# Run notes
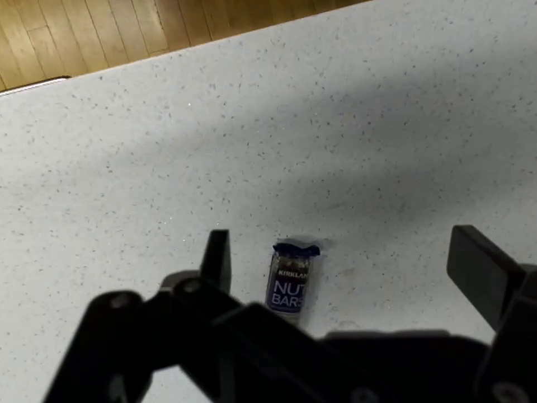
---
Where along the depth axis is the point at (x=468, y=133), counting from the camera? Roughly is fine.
Roughly 0.35 m.
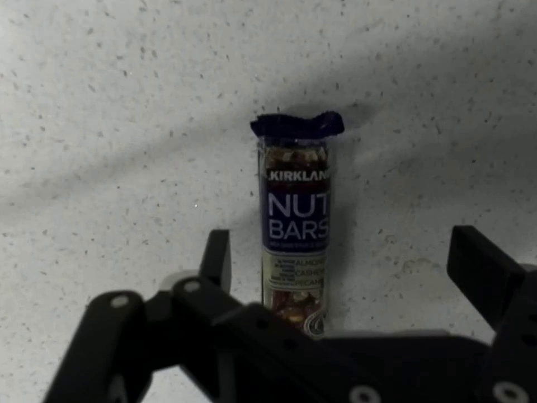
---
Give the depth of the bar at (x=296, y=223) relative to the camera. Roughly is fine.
0.19 m or so.
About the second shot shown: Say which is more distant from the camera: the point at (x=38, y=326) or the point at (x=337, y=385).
I'd go with the point at (x=38, y=326).
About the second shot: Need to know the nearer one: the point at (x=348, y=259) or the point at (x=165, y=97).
The point at (x=165, y=97) is the nearer one.
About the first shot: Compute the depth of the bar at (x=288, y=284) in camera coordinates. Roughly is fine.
0.37 m.
